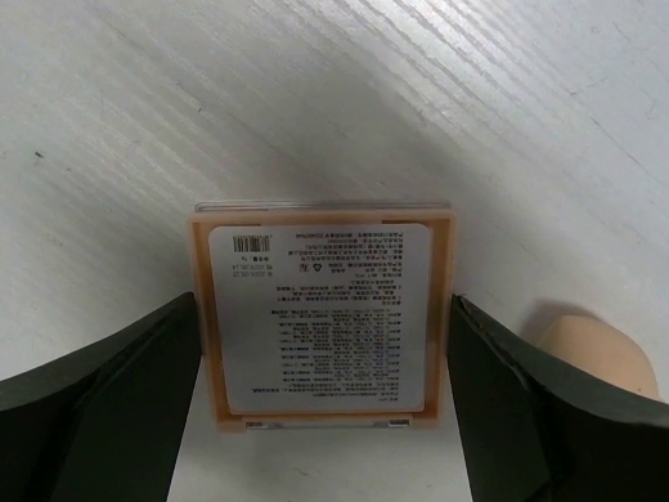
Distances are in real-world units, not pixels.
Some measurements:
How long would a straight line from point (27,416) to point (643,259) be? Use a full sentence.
distance from point (27,416) to point (643,259) is roughly 15.3 cm
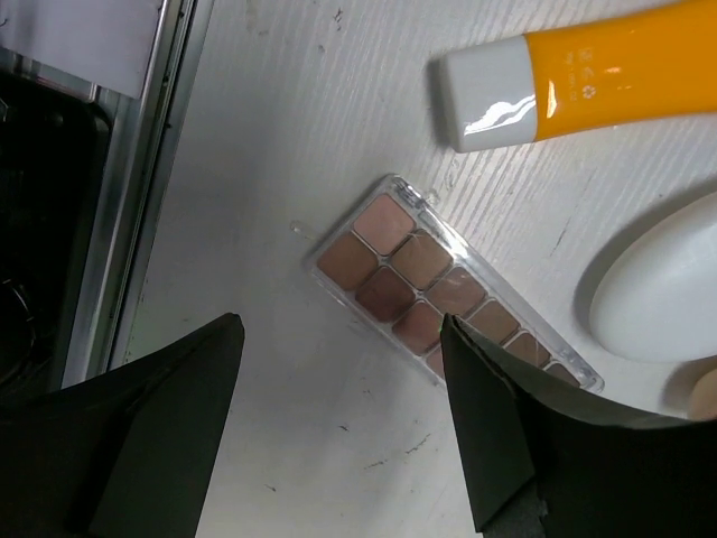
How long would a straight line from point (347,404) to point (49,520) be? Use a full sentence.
distance from point (347,404) to point (49,520) is roughly 14.8 cm
